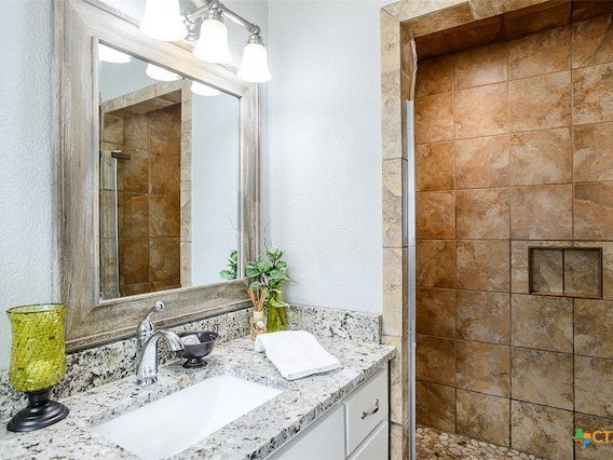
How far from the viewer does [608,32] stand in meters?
1.84

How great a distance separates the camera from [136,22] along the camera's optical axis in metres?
1.15

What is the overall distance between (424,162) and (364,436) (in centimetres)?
177

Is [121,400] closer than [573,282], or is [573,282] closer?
[121,400]

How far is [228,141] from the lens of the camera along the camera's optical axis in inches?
59.4

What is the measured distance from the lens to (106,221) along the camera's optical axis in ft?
3.61

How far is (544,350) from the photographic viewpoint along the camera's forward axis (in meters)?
2.01

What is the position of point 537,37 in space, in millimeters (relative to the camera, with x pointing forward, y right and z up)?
(2032, 1319, 1096)

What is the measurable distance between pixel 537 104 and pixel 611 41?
0.42 metres

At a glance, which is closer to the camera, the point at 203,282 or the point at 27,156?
the point at 27,156

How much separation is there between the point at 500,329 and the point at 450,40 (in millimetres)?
1736

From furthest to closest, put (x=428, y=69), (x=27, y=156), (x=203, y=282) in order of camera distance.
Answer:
(x=428, y=69) > (x=203, y=282) > (x=27, y=156)

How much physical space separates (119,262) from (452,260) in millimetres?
1901

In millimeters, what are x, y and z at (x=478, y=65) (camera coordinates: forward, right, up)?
(2209, 1060, 1012)

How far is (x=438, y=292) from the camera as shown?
2341 millimetres

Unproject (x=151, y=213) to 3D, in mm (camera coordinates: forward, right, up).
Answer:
(1254, -523, 56)

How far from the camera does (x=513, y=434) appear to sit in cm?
208

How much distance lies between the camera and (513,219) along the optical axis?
2.10 m

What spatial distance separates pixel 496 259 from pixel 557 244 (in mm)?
319

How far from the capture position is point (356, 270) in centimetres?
143

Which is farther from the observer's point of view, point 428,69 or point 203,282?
point 428,69

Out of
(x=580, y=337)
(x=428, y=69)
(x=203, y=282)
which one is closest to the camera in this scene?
(x=203, y=282)

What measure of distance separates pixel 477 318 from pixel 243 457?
190 cm
